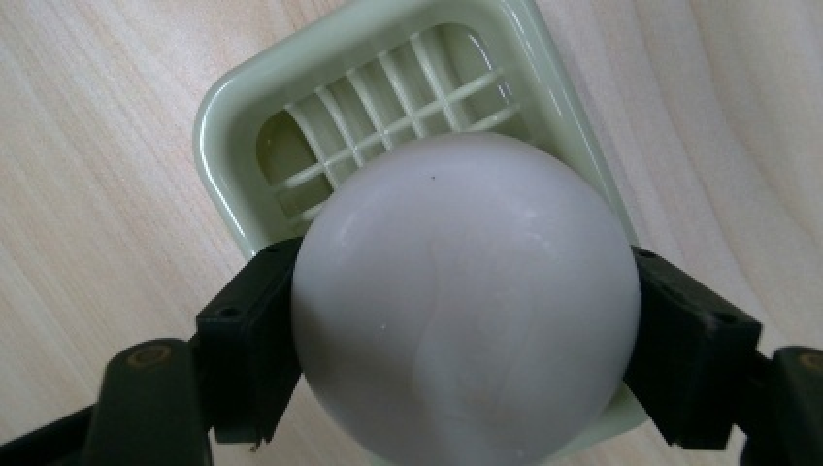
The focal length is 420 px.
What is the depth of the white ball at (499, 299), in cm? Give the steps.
Actual span ~ 5.9 cm
Endpoints: (294, 299), (637, 299)
Apparent span = 637 - 294 = 343 px
Distance from the camera = focal length * actual span / apparent span = 420 * 5.9 / 343 = 7.2 cm
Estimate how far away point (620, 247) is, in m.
0.071
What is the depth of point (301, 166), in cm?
11.6
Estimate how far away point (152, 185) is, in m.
0.132
